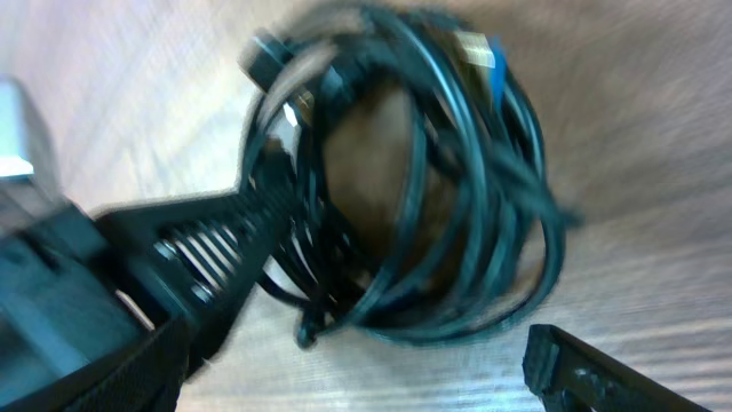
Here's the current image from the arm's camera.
What's the distance from my viewpoint to the point at 41,57?
Answer:
44.9 centimeters
what is distance of the point at 634,234 to the camera
Answer:
11.6 centimeters
what's the gap in depth from the point at 543,85 to the point at 227,187
Answer:
11.4 centimeters
The point at 487,96 is how far from the camera?
Answer:
11.5 centimeters
